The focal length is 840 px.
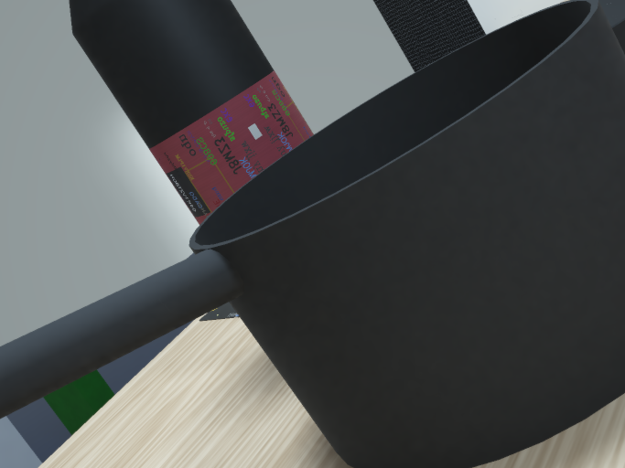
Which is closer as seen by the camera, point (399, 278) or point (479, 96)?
point (399, 278)

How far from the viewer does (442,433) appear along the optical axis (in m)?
0.31

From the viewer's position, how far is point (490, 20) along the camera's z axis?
4.345ft

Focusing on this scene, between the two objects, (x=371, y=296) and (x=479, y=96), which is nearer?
(x=371, y=296)

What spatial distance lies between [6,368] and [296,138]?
9.63 inches

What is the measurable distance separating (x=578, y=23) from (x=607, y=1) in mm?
197

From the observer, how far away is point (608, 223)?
0.29 m

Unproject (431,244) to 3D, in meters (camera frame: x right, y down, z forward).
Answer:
(0.039, 0.003, 0.278)

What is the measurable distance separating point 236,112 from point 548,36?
0.17m

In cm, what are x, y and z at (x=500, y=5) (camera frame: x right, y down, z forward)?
(29.3, -35.7, 130.5)

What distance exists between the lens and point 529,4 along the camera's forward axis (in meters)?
1.28

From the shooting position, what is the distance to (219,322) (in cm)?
70.6

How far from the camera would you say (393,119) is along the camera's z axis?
0.46 m

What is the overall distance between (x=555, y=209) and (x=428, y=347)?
0.06 metres

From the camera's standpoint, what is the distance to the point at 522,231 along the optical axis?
0.917 ft

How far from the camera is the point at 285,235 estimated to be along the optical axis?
0.29 m

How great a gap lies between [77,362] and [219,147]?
0.20m

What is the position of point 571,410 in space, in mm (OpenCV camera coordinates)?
(91, 62, 295)

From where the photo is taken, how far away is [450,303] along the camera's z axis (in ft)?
0.93

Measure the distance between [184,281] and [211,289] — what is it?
11 millimetres
